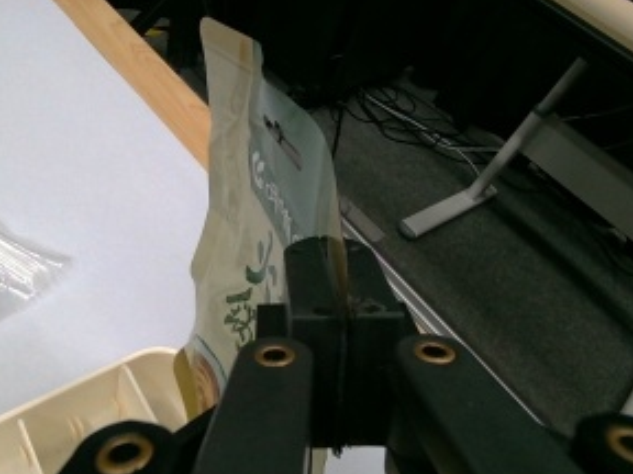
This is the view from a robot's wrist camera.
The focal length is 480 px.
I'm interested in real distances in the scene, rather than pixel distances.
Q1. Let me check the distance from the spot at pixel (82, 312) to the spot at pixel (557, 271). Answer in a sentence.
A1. The estimated distance from the spot at pixel (557, 271) to the spot at pixel (82, 312) is 1662 millimeters.

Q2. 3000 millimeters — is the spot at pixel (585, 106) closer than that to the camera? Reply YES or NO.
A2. YES

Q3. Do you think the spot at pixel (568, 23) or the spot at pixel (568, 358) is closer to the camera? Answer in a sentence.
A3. Of the two, the spot at pixel (568, 23) and the spot at pixel (568, 358), the one nearest the camera is the spot at pixel (568, 23).

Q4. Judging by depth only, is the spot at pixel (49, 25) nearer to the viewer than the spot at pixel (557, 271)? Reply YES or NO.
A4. YES

